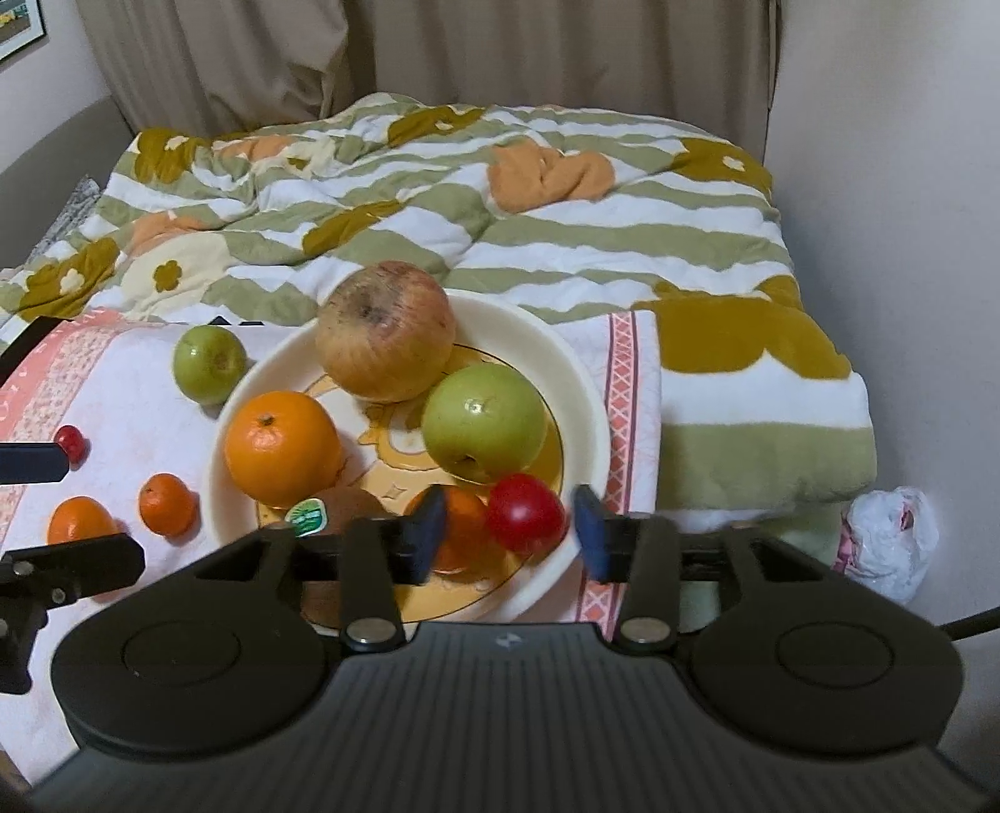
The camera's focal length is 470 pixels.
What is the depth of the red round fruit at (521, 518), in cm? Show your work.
Actual size ~ 3.0 cm
Edges: (498, 543), (550, 490)
Size in pixels = sqrt((550 - 498)**2 + (543 - 490)**2) = 74 px
Depth = focal length * actual size / size in pixels = 470 * 3.0 / 74 = 19.1 cm
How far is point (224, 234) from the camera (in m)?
0.705
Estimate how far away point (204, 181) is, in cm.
84.5
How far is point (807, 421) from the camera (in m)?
0.330
